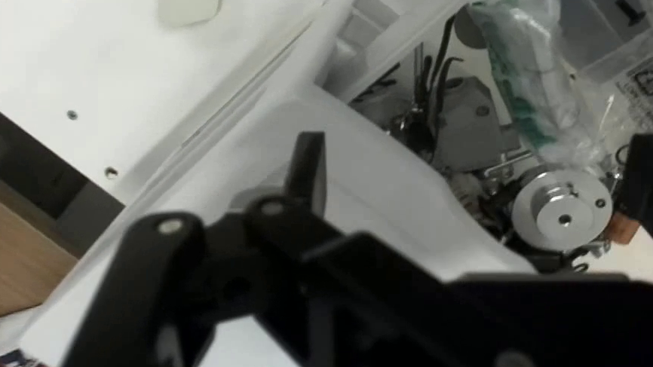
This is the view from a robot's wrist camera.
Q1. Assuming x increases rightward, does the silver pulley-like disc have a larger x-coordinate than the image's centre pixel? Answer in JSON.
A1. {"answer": "yes"}

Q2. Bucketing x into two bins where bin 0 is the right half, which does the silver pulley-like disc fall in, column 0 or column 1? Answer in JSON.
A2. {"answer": "column 0"}

